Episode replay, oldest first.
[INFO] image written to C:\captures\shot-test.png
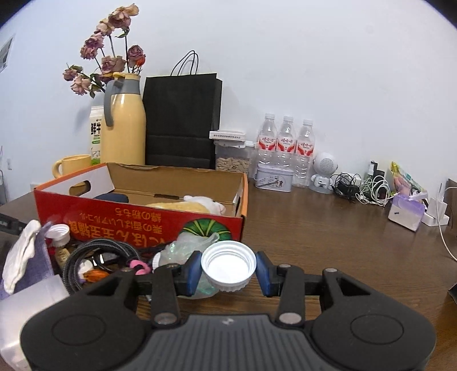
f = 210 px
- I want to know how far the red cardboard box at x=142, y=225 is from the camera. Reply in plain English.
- About 22.4 centimeters.
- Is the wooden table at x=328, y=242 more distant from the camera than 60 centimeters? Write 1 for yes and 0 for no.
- 0
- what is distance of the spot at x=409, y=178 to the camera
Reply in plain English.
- 59.6 centimeters or so.
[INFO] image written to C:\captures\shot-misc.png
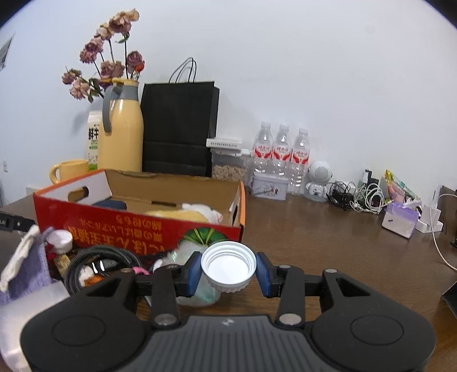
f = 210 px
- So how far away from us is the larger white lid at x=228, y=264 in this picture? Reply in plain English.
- Roughly 11.8 centimeters from the viewpoint.
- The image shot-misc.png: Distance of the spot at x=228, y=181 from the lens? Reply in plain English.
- It's roughly 43.3 centimeters from the lens.
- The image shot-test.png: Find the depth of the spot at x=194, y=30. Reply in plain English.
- The depth is 56.9 centimeters.
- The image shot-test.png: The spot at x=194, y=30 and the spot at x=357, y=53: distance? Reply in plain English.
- It comes to 60.4 centimeters.
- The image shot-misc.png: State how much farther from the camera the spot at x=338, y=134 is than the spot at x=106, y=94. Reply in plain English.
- 23.4 centimeters farther.
